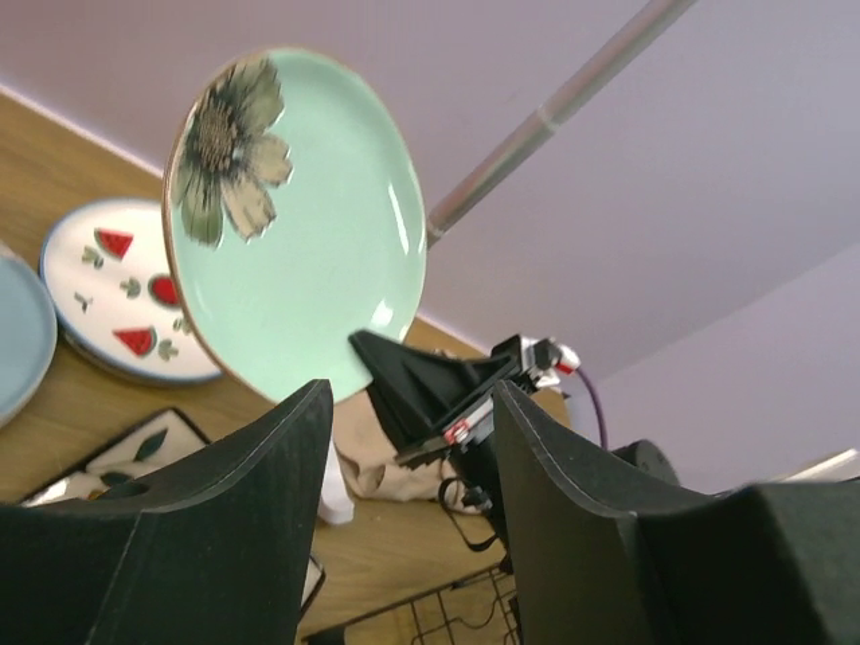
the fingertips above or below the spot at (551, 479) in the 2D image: above
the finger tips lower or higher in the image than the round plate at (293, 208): lower
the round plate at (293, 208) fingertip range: 189 millimeters
